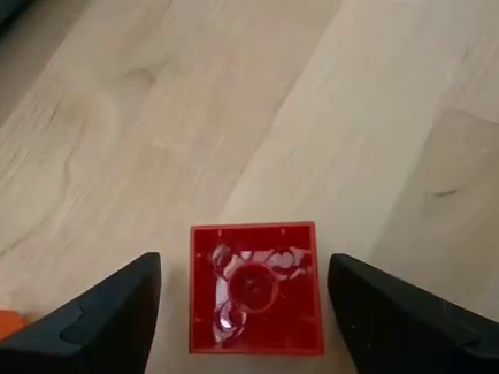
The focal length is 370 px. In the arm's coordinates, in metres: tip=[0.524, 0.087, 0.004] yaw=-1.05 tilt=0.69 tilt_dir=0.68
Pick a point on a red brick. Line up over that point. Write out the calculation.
Red brick: at (254, 287)
Spot straight below the gripper: (244, 275)
Error right in the image ≈ 0.003 m
Error up in the image ≈ -0.005 m
Image right, in the arm's axes = (cos(yaw), sin(yaw)) = (cos(-1.05), sin(-1.05)) = (0.498, -0.867)
Image up, in the arm's axes = (-sin(yaw), cos(yaw)) = (0.867, 0.498)
Move = error right × image right + error up × image up = 0.003 × (0.498, -0.867) + (-0.005) × (0.867, 0.498) = (-0.003, -0.005) m
Goal = tip + move = (0.524, 0.087) + (-0.003, -0.005) = (0.521, 0.082) m
Distance to move = √((-0.003)² + (-0.005)²) = 0.006 m
Already lined up (within 0.02 m)? 0.006 < 0.02, so yes
